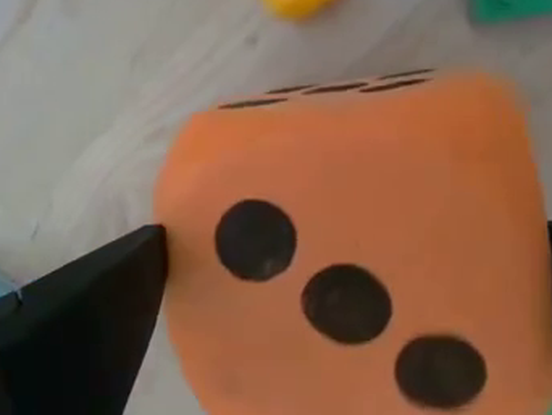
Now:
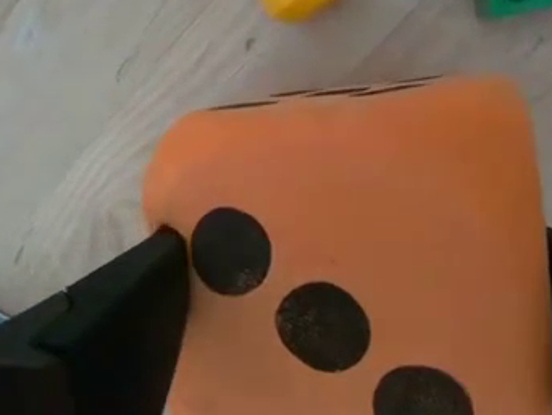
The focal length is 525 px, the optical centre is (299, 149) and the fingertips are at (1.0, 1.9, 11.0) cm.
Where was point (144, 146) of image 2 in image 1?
[153, 132]
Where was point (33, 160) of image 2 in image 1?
[52, 144]
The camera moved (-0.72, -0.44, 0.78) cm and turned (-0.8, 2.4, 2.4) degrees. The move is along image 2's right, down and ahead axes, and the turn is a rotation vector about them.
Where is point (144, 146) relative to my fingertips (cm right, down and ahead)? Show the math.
Match in image 1: (153, 132)
Lens distortion: small
With the camera's turn undone = (153, 132) rotated by (0.8, -2.4, -2.4) degrees = (128, 131)
Disparity in x = 128 - 144 = -16 px
Pixels from centre = 128 - 299 = -171 px
Depth = (focal length * move right - pixels from centre * move ahead) / disparity = (525 * (-0.72) - (-171) * 0.78) / (-16) = (-378 - (-133.38)) / (-16) = -244.62 / (-16) = 15.3 cm
Right of the camera = (x - centre x) * depth / focal length = (144 - 299) * 15.3 / 525 = -4.5 cm
Down from the camera = (y - centre y) * depth / focal length = (146 - 149) * 15.3 / 525 = -0.1 cm
Offset = (right, down, depth) - fingertips = (-4.5, -0.1, 15.3) - (1.0, 1.9, 11.0) = (-5.5, -2.0, 4.3) cm
Is that point where the fingertips would close? no
